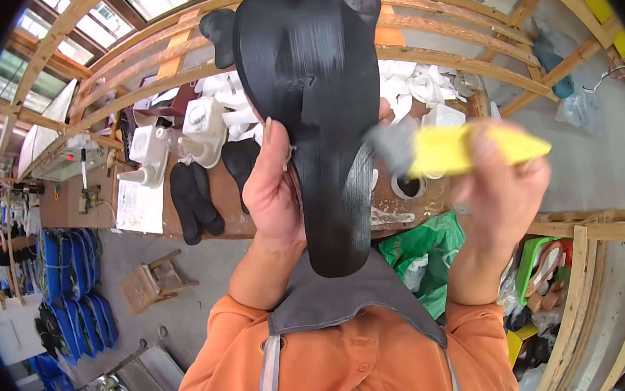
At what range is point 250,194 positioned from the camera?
0.163 metres

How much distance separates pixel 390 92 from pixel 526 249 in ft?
2.343

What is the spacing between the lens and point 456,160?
132 millimetres

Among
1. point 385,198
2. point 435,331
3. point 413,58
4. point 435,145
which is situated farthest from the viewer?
point 385,198

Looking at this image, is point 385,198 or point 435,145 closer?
point 435,145

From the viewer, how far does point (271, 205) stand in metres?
0.166

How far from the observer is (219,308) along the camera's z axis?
0.990 feet

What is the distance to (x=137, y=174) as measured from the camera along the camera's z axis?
59.3 centimetres

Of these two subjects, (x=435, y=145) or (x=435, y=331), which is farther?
(x=435, y=331)

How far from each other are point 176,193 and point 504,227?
775 mm

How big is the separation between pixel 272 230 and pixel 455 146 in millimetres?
148

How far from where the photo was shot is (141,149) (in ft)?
1.959

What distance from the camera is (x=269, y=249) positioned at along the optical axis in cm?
22.3

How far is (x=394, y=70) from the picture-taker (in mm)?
609

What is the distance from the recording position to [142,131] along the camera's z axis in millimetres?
606

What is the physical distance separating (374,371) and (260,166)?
0.222 metres

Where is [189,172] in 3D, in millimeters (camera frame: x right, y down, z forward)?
(-399, -77, 668)

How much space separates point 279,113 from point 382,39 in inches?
13.56

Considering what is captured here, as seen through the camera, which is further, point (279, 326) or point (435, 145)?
point (279, 326)

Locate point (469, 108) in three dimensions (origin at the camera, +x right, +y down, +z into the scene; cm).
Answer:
(56.5, -32.6, 65.3)

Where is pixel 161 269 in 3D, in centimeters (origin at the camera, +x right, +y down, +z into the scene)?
(-119.0, 55.7, 144.8)

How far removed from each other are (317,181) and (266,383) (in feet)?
0.638

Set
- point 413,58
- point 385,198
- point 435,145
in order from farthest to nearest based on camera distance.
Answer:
point 385,198 → point 413,58 → point 435,145
